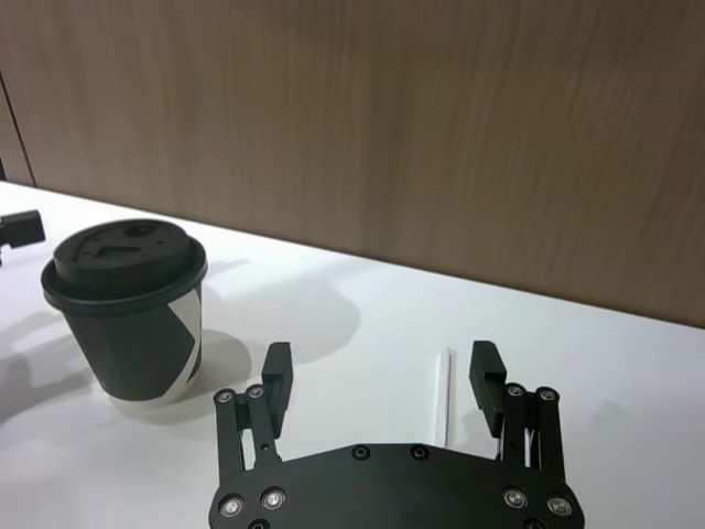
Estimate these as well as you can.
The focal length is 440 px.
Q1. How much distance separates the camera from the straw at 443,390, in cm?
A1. Roughly 31.4 centimeters.

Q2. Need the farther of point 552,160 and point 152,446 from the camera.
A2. Point 552,160.

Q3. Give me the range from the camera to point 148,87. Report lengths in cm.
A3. Roughly 48.6 centimeters.

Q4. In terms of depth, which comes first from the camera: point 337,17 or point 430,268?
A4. Point 337,17.

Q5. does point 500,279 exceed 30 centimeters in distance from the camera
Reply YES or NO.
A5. YES.

